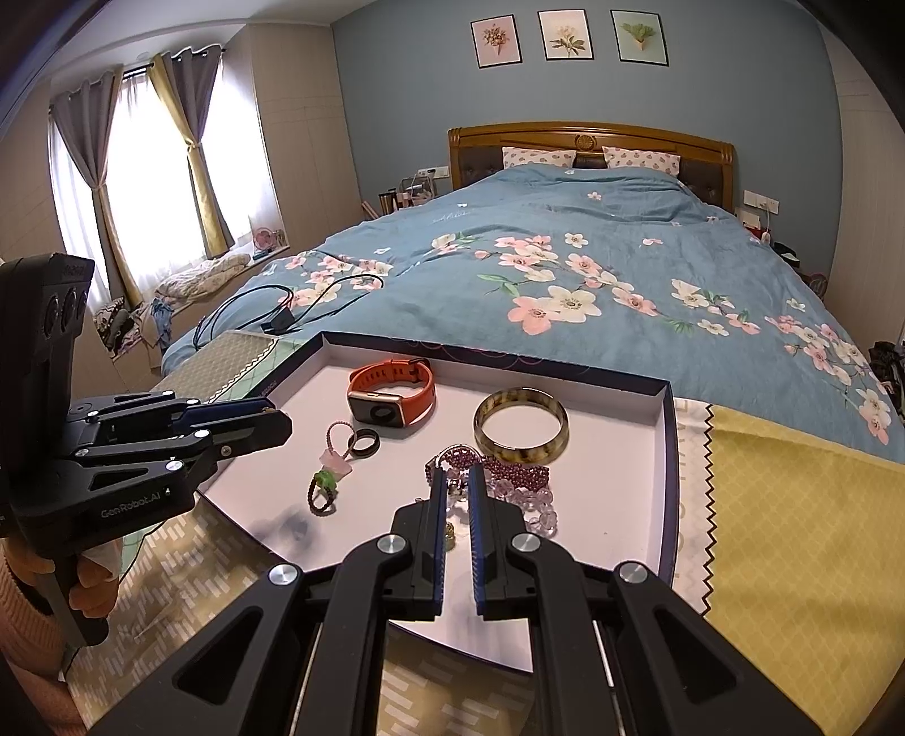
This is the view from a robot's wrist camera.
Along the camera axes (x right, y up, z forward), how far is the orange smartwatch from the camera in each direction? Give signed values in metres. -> (-0.042, -0.003, 0.228)
